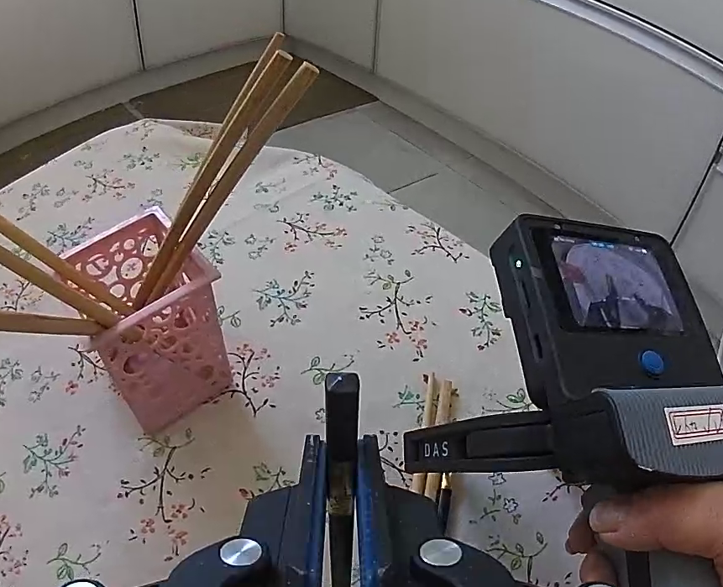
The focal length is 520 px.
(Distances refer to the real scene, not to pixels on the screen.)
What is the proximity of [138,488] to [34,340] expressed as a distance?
0.512 ft

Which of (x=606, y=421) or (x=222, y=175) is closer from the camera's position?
(x=606, y=421)

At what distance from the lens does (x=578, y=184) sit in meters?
0.81

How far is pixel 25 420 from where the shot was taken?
0.29 m

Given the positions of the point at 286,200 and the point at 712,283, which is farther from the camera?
the point at 712,283

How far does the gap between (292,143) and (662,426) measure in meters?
0.99

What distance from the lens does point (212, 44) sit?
3.918ft

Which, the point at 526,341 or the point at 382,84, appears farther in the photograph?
the point at 382,84

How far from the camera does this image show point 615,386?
156mm

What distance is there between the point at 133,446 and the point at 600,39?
2.534ft

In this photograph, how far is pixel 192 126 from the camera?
0.61 meters

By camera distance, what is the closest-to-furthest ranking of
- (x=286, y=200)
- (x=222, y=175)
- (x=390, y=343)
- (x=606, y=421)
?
1. (x=606, y=421)
2. (x=222, y=175)
3. (x=390, y=343)
4. (x=286, y=200)

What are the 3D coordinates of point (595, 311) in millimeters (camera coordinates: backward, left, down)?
(-175, -85, 6)

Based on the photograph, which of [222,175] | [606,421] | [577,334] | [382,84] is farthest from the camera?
[382,84]

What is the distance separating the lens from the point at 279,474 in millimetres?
283

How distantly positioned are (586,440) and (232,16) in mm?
1340

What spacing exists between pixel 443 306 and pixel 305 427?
140 mm

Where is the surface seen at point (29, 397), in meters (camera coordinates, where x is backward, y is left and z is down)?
(-0.301, 0.229, 0.069)

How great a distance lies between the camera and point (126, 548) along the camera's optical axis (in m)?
0.24

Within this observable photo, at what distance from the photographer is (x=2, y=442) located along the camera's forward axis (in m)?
0.28

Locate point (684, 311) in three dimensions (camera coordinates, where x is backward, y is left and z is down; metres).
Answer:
(-0.182, -0.132, 0.006)

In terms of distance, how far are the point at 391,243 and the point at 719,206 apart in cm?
52.5

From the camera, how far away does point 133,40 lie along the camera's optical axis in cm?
104.2
